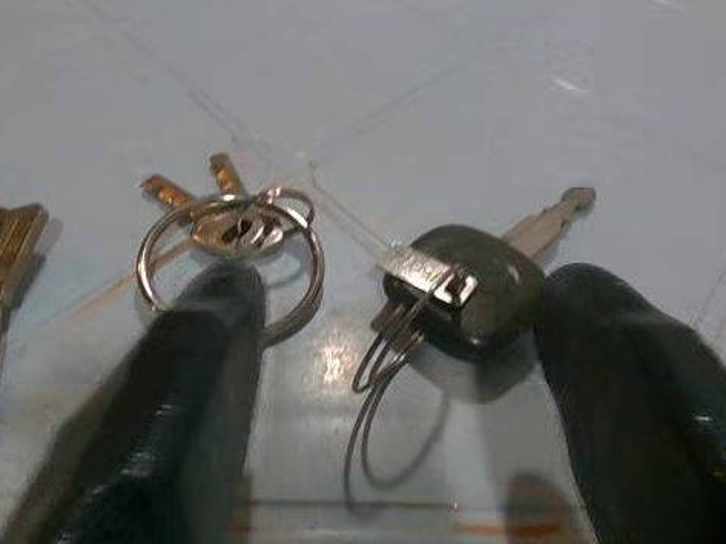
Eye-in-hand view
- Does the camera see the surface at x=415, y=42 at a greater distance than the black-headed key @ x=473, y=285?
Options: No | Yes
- Yes
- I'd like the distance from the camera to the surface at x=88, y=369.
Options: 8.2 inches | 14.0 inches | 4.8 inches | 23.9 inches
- 4.8 inches
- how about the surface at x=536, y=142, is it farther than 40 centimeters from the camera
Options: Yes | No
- No
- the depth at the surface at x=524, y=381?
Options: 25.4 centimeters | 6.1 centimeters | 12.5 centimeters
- 12.5 centimeters
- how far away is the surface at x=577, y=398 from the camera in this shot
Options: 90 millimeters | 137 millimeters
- 90 millimeters
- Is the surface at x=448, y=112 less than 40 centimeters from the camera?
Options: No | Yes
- Yes
